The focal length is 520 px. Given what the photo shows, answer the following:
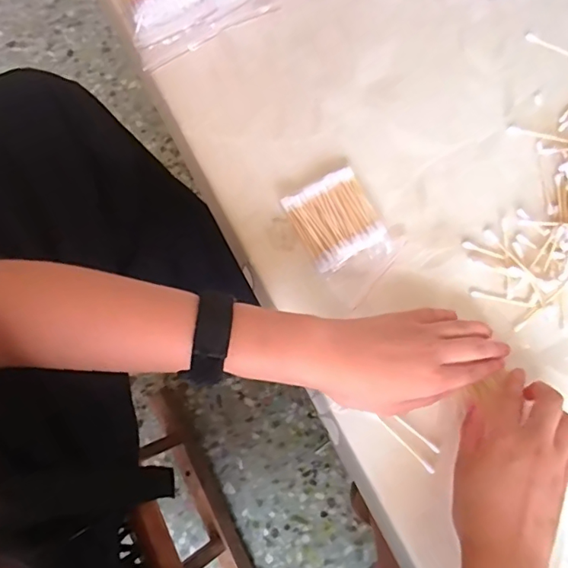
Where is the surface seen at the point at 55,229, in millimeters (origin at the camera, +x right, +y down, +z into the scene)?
(-229, -55, 520)

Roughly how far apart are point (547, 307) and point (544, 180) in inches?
4.44

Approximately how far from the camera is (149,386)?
31.52 inches

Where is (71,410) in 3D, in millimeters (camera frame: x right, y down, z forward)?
(-192, 114, 469)

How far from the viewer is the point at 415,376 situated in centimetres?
35.5

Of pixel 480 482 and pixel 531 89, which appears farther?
pixel 531 89

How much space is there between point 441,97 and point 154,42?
0.870ft

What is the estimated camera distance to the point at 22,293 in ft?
0.929

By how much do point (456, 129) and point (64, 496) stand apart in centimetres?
46.8

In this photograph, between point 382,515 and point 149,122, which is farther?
point 149,122

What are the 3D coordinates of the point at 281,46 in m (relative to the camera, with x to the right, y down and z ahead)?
(-0.002, -0.222, 0.483)

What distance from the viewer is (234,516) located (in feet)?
2.476

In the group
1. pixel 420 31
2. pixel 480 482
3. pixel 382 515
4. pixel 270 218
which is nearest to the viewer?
pixel 480 482

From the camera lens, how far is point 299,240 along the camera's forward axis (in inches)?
16.94

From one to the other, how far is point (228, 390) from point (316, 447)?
0.160 metres

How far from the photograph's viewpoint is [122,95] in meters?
0.946

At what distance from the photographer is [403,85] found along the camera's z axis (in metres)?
0.473

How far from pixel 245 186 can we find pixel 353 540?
0.558m

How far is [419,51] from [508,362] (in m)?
0.292

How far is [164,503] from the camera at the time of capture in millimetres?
763

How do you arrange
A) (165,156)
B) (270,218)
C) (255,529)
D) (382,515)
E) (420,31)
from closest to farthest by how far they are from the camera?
(382,515)
(270,218)
(420,31)
(255,529)
(165,156)

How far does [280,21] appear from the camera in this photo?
49.0 centimetres

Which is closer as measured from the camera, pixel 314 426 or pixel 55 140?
pixel 55 140
